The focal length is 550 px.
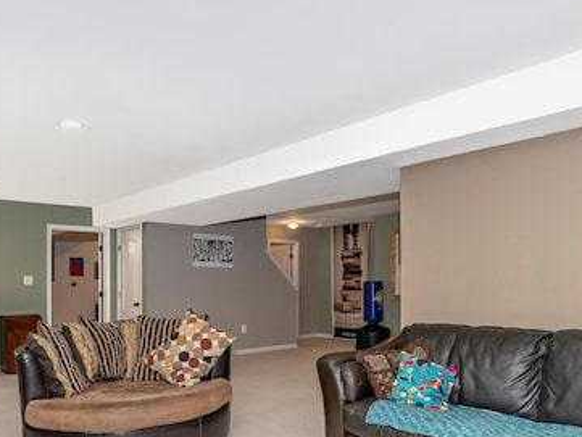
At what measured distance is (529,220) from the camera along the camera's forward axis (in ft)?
12.9

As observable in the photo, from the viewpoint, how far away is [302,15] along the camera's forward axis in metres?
2.46

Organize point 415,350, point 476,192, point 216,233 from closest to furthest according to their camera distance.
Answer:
point 415,350
point 476,192
point 216,233

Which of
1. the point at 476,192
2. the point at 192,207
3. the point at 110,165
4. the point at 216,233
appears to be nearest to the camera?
the point at 476,192

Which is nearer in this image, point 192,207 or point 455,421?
point 455,421

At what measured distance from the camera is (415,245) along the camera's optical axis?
4.62m

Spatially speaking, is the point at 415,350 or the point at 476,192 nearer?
the point at 415,350

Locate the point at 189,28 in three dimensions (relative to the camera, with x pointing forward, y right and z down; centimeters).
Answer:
(254, -46, -84)

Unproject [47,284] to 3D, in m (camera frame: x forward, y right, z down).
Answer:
(7.47, -3.43, 0.93)

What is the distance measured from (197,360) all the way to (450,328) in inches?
71.8

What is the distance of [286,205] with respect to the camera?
20.6ft

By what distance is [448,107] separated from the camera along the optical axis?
11.5 feet

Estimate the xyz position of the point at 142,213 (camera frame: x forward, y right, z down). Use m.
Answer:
(6.84, -1.87, -0.05)

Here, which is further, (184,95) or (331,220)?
(331,220)

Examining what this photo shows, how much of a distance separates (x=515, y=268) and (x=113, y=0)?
3.11m

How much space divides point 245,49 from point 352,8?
60cm

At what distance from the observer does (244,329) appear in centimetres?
861

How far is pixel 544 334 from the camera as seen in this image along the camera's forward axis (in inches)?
131

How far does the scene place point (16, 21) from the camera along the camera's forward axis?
2.42 m

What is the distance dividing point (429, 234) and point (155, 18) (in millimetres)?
2879

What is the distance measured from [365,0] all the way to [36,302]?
21.7 ft

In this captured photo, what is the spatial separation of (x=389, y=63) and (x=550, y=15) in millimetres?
760

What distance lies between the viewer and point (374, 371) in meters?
3.41
